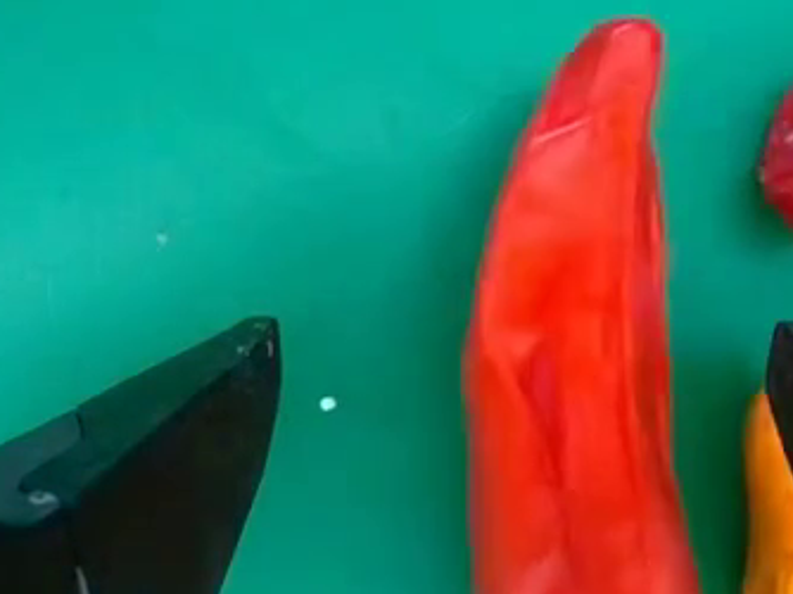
Q: Looking at the image, how far left or right of the fingertips is the red pepper at (578, 523), in mm? Positive means right.
A: +11
Q: Along the hand's up/down axis, how far is the red pepper at (578, 523) from the gripper's pointing line, in mm? Positive means down.
A: +23
